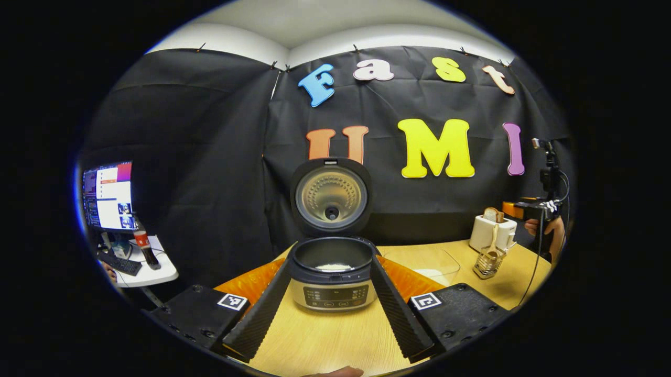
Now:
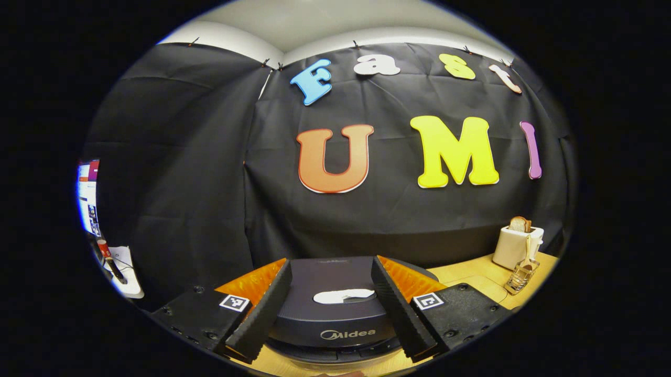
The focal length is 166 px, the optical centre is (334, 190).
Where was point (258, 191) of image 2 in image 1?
[275, 179]
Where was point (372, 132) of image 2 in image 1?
[367, 132]
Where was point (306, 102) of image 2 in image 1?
[313, 104]
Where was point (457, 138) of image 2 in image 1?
[437, 138]
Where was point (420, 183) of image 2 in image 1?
[403, 173]
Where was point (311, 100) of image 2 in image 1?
[317, 103]
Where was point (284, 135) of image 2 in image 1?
[295, 133]
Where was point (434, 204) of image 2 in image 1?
[414, 191]
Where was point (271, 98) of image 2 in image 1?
[282, 99]
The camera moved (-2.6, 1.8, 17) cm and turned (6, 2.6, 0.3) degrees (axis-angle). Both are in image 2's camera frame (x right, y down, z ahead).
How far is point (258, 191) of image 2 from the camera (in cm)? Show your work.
In image 1: (275, 179)
Lens distortion: small
Corrected for the turn = (275, 179) rotated by (-6, -2.6, -0.3) degrees = (266, 197)
Shift in x = 266 - 258 = 8 px, too small to triangulate
Depth ~ 65.2 cm
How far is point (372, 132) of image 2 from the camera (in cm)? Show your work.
In image 1: (367, 132)
Lens distortion: too large to triangulate
Depth ~ 55.9 cm
